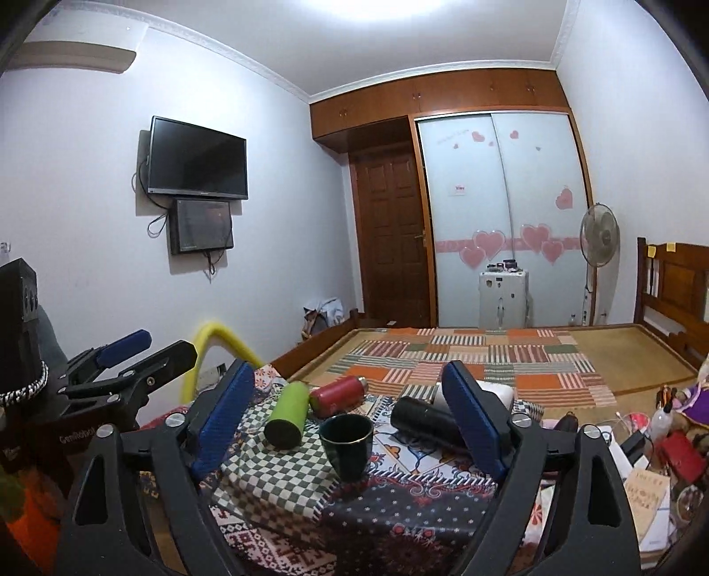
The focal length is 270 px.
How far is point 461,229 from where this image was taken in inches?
81.65

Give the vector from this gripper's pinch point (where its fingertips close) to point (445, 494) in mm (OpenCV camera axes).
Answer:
(127, 223, 137)

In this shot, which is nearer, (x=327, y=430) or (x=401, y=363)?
(x=327, y=430)

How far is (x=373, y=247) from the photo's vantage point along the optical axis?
3033mm

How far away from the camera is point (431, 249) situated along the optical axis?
2184 mm

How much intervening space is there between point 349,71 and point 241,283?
2063mm

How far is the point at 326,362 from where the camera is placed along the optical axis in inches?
48.49

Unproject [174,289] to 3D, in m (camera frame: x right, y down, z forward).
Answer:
(-0.870, -0.024, 1.198)

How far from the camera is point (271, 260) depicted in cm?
190.5

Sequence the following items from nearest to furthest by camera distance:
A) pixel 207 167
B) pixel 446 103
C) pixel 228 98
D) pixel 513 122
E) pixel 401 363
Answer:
pixel 401 363
pixel 207 167
pixel 228 98
pixel 513 122
pixel 446 103

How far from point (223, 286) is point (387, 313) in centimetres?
199.8

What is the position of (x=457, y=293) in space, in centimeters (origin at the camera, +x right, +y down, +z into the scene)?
(93.8, -0.3, 217.7)

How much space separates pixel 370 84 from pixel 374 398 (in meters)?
2.636

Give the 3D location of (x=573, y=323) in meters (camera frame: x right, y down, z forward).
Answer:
(1.904, 0.247, 1.709)

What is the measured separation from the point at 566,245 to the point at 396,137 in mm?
1946

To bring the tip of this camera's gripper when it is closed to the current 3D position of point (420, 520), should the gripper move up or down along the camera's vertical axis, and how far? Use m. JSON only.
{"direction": "down", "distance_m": 0.230}

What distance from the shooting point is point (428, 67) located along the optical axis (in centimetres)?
174.8

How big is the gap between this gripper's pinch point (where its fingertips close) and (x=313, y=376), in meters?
1.026

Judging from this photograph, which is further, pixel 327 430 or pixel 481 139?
pixel 481 139

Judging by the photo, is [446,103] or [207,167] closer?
[207,167]

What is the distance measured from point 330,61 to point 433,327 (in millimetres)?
2487

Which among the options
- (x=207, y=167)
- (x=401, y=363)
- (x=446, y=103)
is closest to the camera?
(x=401, y=363)

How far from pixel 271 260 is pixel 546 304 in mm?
2206

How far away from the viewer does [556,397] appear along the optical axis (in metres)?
0.635

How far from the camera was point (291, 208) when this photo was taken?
2.129 m

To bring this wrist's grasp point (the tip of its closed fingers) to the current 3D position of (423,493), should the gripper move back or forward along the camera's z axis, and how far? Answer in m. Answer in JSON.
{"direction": "forward", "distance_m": 0.147}

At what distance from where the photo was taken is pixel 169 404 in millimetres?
1099
